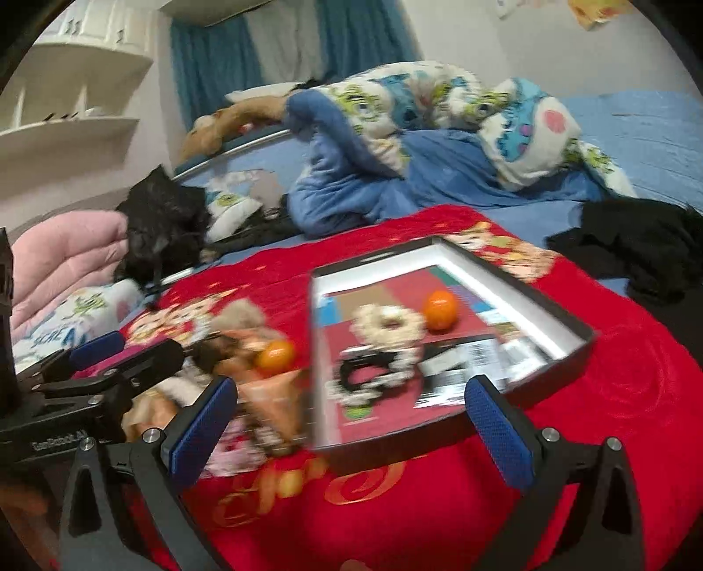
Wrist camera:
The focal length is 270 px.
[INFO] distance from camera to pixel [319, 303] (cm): 36.5
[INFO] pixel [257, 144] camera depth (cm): 113.3
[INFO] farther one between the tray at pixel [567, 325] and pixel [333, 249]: pixel [333, 249]
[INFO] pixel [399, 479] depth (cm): 13.3
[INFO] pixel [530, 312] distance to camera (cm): 21.3
